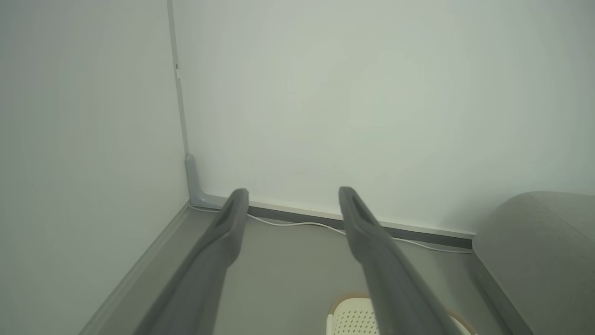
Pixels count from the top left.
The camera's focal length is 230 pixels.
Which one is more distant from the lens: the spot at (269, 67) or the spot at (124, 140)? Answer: spot at (269, 67)
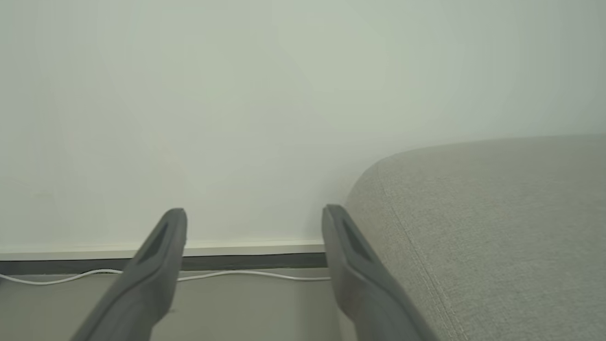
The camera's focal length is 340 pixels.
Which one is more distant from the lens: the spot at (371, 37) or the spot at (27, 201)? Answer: spot at (27, 201)
